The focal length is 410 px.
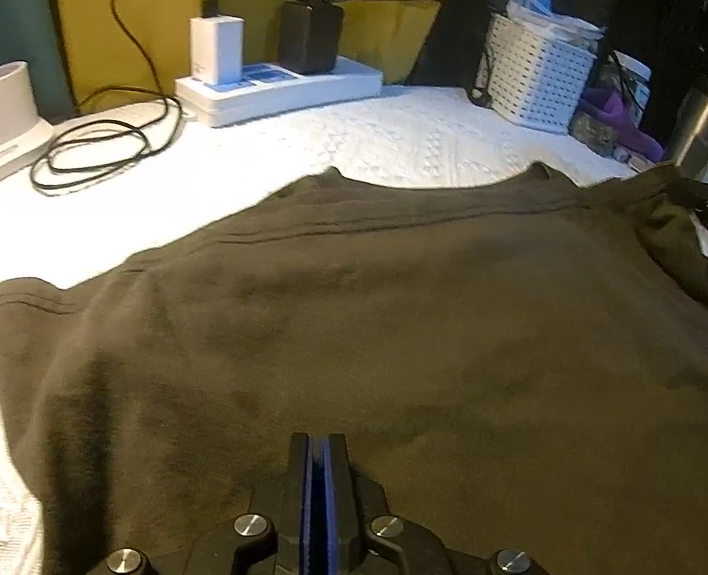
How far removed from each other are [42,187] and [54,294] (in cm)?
11.9

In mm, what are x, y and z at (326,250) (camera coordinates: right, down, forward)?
(-13, -17, 184)

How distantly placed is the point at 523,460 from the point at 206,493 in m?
0.11

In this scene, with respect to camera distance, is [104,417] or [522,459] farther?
[522,459]

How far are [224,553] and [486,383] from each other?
119mm

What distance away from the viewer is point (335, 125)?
1.006 feet

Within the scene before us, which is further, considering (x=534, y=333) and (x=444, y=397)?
(x=534, y=333)

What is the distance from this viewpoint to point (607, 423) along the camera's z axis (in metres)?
0.15

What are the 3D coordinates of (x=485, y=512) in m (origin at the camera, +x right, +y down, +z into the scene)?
(0.046, 0.072, 0.114)

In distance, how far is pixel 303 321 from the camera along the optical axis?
154 mm

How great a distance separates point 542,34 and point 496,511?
1.373ft

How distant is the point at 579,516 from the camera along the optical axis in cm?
11.6

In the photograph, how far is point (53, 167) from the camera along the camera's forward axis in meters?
0.22

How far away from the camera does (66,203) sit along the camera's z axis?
194 mm

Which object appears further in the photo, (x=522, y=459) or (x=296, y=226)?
(x=296, y=226)

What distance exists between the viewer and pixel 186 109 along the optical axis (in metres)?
0.29

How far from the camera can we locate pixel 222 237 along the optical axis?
174 millimetres
